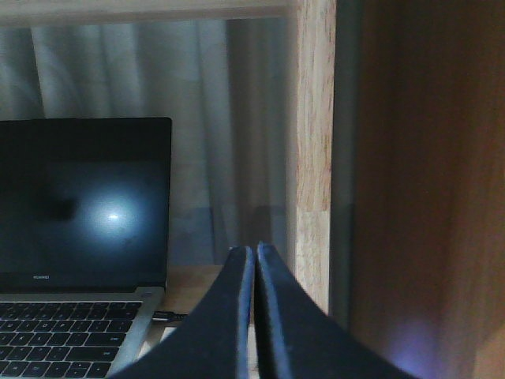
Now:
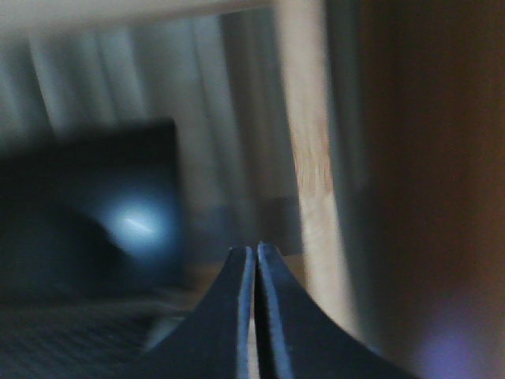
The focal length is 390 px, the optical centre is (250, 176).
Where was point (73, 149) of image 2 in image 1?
[65, 137]
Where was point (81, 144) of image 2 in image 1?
[74, 133]
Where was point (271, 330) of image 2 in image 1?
on the gripper
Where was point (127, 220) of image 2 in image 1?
[113, 213]
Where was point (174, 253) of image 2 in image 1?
[158, 249]
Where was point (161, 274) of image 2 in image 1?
[142, 269]
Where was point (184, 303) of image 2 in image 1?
[164, 299]
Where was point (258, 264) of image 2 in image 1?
on the gripper
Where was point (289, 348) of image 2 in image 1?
on the gripper
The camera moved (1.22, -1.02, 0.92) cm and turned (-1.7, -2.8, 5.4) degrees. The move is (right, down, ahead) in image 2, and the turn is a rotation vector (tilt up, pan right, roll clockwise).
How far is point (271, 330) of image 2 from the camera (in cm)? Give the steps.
In image 1: it moves with the camera, so can't triangulate
Depth by eye ≈ 7.8 cm
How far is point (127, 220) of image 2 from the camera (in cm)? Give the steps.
In image 1: (113, 213)
Lens distortion: small
Without the rotation = (113, 213) rotated by (1.7, 2.8, -5.4) degrees = (138, 212)
Parallax in x = 138 − 127 = 11 px
Pixels from centre = 138 − 250 = -112 px
Depth = (focal length × move right − pixels from centre × move ahead) ÷ parallax = (390 × 1.22 − (-112) × 0.92) ÷ 11 = (475.8 − (-103.04)) ÷ 11 = 578.84 ÷ 11 = 52.6 cm
